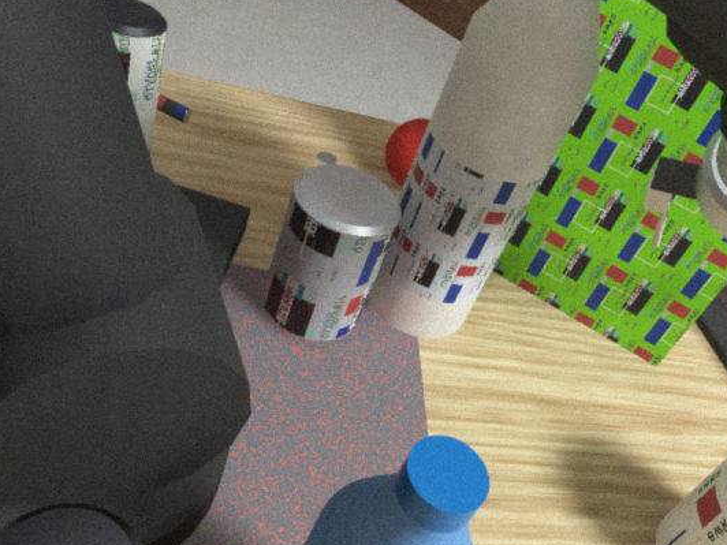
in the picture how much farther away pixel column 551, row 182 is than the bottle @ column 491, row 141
13.7 cm.
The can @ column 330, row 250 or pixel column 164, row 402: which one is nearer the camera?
Pixel column 164, row 402.
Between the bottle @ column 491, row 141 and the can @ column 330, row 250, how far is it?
12.4 cm.
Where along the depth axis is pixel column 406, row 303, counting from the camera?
54.4 cm.
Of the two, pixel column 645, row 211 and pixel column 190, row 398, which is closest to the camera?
Pixel column 190, row 398.
